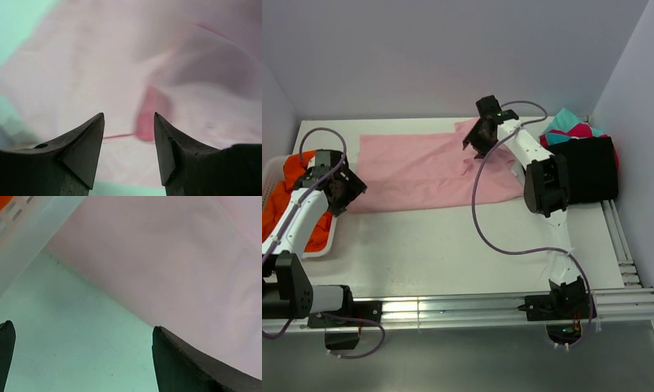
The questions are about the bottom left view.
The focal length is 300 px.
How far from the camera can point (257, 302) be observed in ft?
1.079

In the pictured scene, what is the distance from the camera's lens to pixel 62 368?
10.74 inches

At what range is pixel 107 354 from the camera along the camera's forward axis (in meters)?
0.286

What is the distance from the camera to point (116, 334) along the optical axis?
0.281m

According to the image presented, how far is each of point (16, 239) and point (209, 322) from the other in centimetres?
23.9

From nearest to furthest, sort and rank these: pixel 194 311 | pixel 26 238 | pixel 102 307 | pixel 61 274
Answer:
pixel 26 238 → pixel 61 274 → pixel 102 307 → pixel 194 311

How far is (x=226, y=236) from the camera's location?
284 millimetres

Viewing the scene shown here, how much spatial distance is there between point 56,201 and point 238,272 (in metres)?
0.229

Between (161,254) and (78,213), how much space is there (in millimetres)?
82

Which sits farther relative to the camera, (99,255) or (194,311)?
(194,311)

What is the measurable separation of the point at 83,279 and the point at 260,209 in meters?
0.175

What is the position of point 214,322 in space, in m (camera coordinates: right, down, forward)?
(0.086, 0.029, 0.318)

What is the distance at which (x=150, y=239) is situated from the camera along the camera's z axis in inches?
10.13

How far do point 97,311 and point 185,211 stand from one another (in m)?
0.116

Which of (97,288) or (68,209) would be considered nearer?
(68,209)

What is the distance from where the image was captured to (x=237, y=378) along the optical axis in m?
0.086

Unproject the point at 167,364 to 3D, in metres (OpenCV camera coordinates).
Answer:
(0.015, 0.029, 0.125)

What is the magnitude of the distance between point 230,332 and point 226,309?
0.030 meters

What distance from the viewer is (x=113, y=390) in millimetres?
305

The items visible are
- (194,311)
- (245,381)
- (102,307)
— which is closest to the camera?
(245,381)

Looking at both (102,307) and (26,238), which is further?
(102,307)

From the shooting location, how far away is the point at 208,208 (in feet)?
0.875

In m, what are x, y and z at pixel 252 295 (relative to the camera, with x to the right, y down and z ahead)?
(0.125, 0.001, 0.323)
